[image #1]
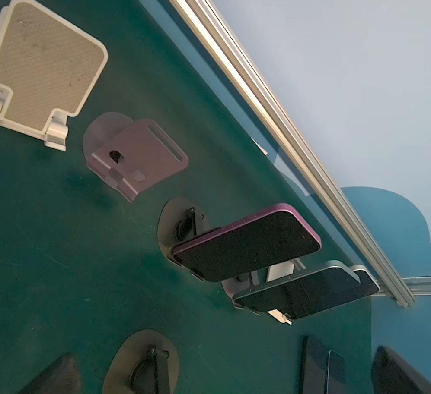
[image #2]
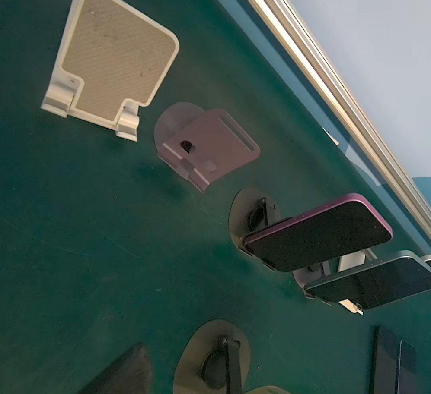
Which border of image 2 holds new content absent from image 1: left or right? left
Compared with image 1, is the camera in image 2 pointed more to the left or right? left
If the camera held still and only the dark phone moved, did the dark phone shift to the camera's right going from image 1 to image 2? yes
